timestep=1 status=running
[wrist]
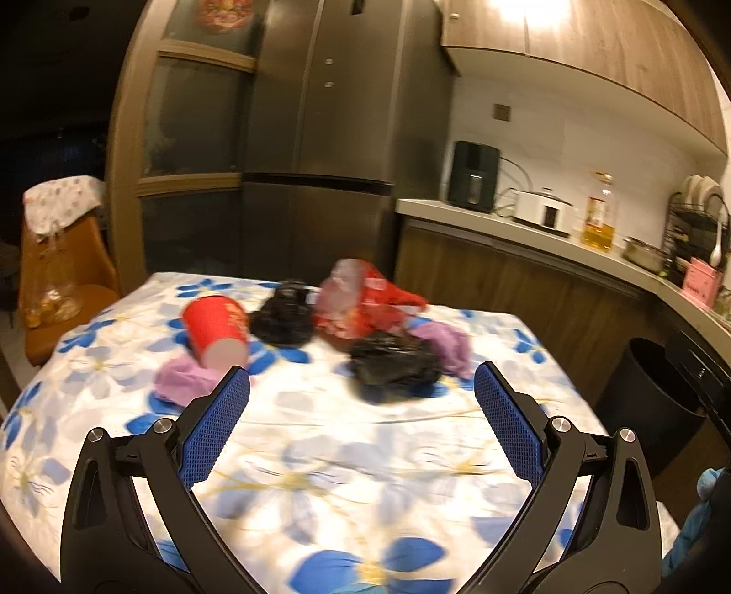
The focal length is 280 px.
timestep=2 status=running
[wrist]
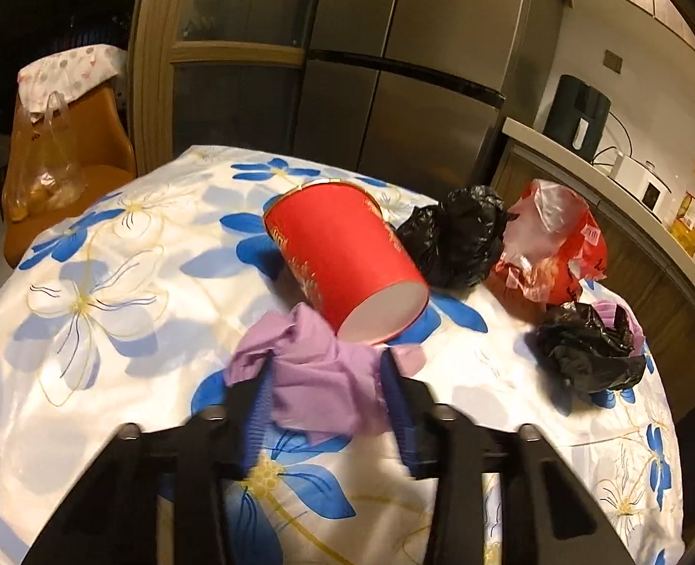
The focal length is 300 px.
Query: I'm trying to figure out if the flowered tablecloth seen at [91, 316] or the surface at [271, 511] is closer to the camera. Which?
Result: the surface at [271, 511]
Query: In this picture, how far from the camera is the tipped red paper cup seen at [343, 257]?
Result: 5.3 inches
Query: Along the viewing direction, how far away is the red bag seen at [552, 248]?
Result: 7.3 inches
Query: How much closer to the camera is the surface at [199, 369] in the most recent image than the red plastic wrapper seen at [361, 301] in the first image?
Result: 7.7 inches
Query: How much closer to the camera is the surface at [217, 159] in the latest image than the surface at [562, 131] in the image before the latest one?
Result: 23.6 inches
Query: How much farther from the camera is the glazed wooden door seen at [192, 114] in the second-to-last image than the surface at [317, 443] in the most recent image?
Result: 28.4 inches
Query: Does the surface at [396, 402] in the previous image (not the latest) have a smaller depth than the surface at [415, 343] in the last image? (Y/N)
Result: N
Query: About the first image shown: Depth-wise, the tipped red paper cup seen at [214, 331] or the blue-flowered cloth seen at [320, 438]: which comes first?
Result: the blue-flowered cloth
